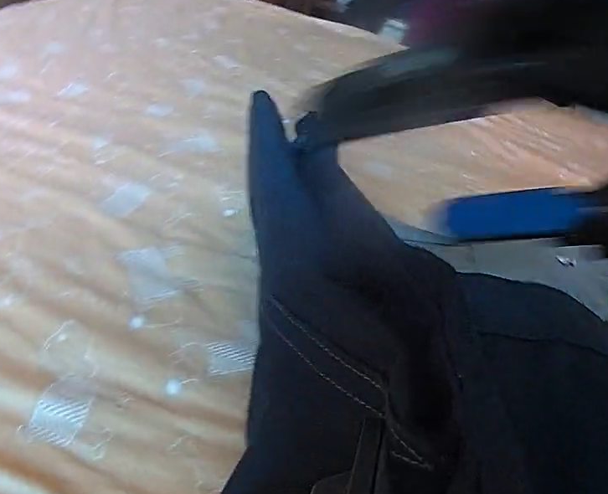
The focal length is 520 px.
(1) Which is further into the scene, the point at 563,122 or the point at 533,140? Answer in JSON.
Solution: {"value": "point at 563,122"}
(2) Which is further into the scene, the point at 579,324 or the point at 596,383? Answer in JSON.
Solution: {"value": "point at 579,324"}
(3) Which is further into the scene, the point at 552,179 or the point at 571,416? Answer in JSON.
Solution: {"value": "point at 552,179"}
(4) Quick one: depth of the point at 235,428? [millimeters] Answer in JSON.
Solution: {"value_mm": 186}
(5) distance from the point at 235,428 to the point at 571,416? [millimeters] Answer in JSON.
Solution: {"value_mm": 145}
(6) How far off is the point at 579,324 from the point at 533,140? [millimeters] Answer in JSON.
Solution: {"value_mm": 487}
